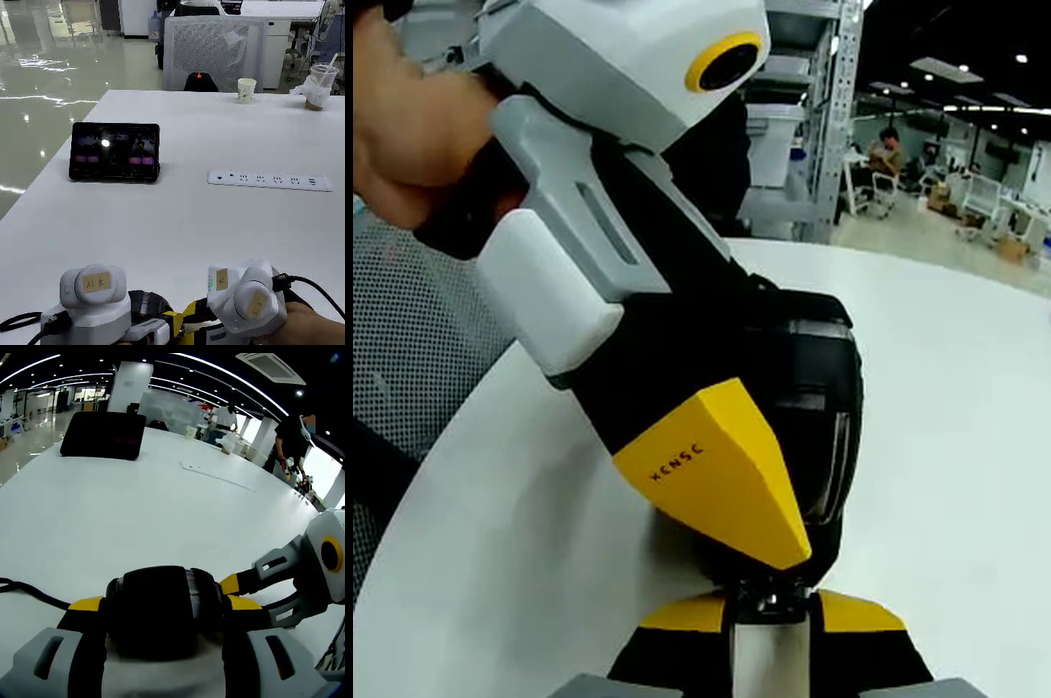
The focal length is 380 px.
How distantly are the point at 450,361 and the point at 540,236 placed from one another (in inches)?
9.20

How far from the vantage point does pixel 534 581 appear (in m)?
0.122

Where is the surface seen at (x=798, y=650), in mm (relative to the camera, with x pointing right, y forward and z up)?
(29, 97, -104)

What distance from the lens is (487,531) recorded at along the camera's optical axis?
140 mm

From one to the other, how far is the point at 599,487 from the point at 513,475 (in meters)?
0.050

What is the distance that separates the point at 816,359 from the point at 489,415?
0.196 meters

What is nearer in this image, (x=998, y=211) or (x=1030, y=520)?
(x=1030, y=520)

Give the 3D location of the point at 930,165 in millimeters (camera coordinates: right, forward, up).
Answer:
(3043, 4229, 2794)

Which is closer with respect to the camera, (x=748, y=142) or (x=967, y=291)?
(x=967, y=291)

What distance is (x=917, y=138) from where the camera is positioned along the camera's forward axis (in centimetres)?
426.1

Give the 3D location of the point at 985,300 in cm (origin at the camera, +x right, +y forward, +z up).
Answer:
(32.1, 34.6, 6.9)

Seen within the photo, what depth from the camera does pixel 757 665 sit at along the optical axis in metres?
0.094

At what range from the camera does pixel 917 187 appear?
13.831 feet

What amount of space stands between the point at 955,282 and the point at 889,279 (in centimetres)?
10.5

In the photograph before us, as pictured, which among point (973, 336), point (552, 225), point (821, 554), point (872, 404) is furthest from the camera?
point (973, 336)

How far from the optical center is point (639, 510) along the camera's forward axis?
15.2 cm

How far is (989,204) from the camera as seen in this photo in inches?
120.48

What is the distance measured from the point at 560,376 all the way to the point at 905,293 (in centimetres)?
35.2

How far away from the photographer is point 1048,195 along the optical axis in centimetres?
320.1

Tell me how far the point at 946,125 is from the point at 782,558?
6.261 m

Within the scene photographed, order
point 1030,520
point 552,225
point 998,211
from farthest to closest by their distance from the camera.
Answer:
point 998,211 > point 1030,520 > point 552,225

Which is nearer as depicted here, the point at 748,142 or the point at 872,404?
the point at 872,404

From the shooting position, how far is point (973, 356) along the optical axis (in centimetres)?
24.5
